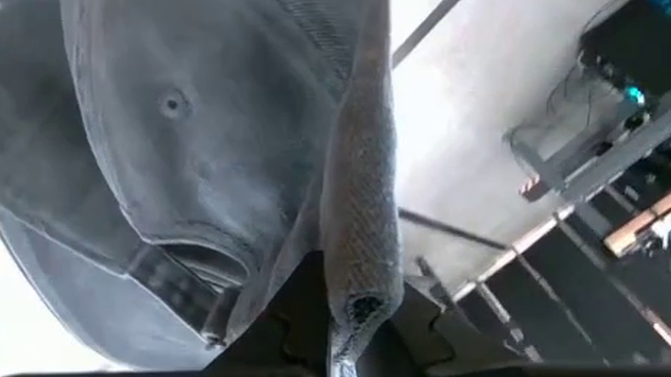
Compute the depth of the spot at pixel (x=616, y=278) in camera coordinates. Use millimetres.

3387

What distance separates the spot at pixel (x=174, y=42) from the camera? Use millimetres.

139

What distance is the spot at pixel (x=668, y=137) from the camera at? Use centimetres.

222.4

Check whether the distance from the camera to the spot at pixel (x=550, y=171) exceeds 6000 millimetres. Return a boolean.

False

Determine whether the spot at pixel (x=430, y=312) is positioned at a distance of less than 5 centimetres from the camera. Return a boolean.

False

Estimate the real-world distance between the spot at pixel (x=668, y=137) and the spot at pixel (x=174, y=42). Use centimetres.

260.0

